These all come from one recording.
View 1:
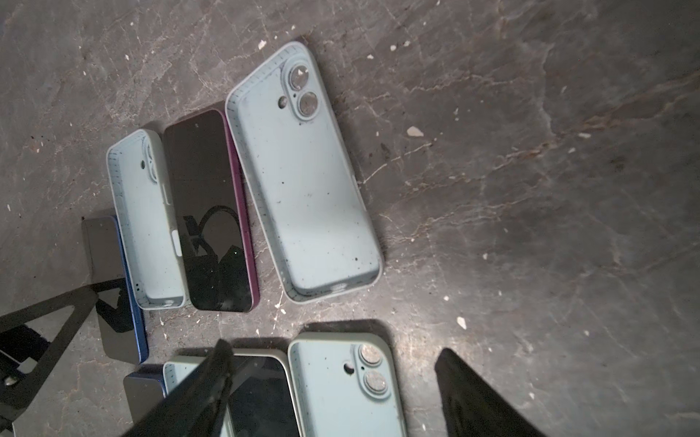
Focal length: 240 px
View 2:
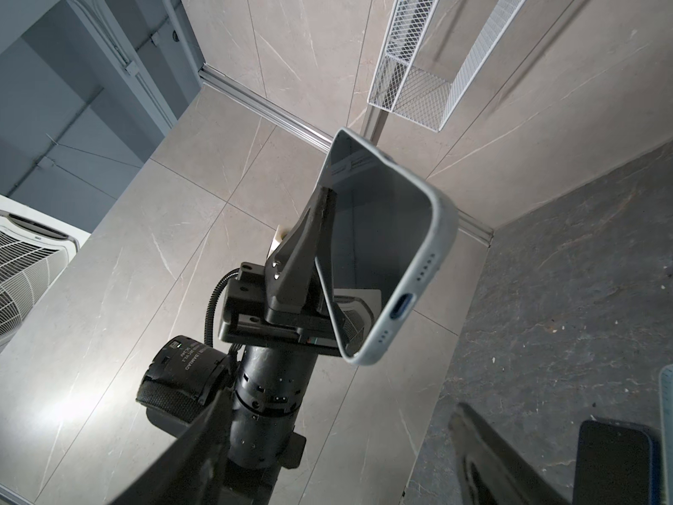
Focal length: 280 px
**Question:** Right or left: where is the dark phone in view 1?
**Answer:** left

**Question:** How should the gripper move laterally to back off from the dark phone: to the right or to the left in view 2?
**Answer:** left

